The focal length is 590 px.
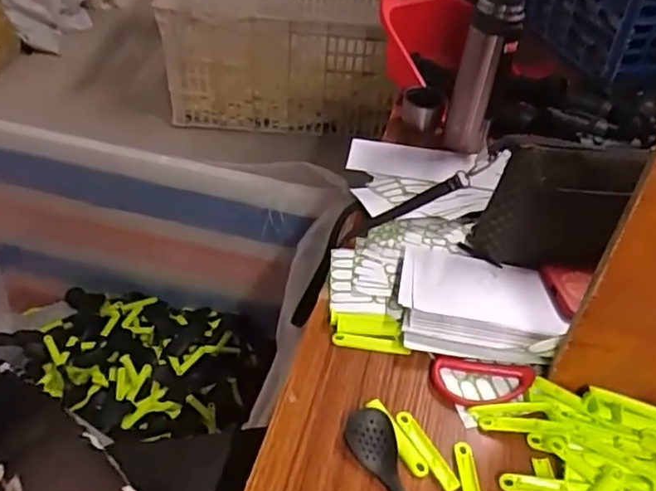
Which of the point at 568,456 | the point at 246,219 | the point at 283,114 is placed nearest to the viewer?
the point at 568,456

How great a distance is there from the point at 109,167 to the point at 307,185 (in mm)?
400

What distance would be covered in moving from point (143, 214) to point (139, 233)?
0.063 m

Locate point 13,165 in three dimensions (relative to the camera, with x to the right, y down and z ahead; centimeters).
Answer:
(-63.3, -16.2, 123.2)

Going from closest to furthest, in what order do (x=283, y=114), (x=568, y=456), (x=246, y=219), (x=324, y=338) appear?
(x=568, y=456) < (x=324, y=338) < (x=246, y=219) < (x=283, y=114)

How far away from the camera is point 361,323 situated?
59.2 centimetres

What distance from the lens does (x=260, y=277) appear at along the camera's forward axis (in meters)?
1.282

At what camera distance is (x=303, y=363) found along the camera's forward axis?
1.827 feet

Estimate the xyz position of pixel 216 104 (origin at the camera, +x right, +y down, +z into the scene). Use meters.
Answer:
(-0.406, -0.513, 2.173)

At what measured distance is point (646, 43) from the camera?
990 mm

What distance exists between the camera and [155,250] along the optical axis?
51.75 inches

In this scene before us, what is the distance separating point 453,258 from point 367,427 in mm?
222

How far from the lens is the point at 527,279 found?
0.620m

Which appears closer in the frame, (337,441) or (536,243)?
(337,441)

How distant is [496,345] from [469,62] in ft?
1.386

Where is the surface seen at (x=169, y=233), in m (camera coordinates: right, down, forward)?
(-0.334, -0.026, 1.275)

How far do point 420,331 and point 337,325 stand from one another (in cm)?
8.2

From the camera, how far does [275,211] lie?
3.730 feet

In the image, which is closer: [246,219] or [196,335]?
[246,219]

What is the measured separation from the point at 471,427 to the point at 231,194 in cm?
75.7

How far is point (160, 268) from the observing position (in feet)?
4.415

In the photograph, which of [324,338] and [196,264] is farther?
[196,264]

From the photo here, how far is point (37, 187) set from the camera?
1.266 metres
